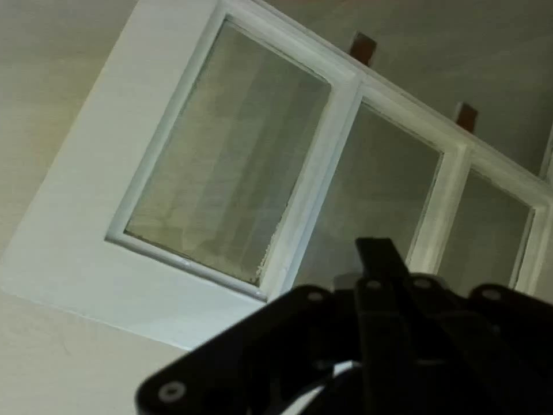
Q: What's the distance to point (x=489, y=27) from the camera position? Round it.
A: I'd estimate 53cm.
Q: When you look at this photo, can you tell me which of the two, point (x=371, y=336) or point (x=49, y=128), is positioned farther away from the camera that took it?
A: My answer is point (x=49, y=128).
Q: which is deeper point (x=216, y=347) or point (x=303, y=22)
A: That would be point (x=303, y=22).
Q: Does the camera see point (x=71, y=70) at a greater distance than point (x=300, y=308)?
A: yes
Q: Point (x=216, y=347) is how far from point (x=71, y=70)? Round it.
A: Somewhere around 41cm.
